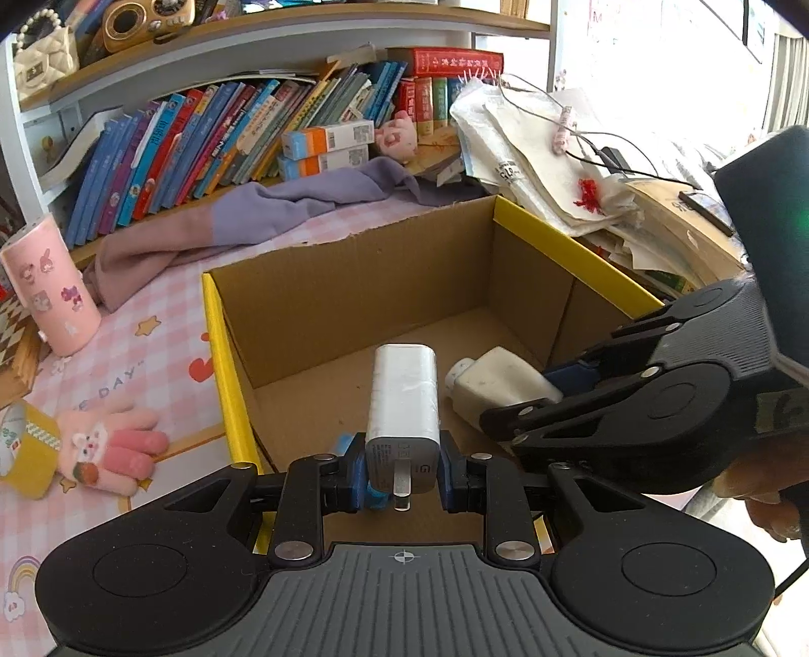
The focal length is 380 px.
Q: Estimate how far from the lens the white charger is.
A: 12.0 centimetres
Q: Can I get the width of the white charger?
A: 2.4 centimetres
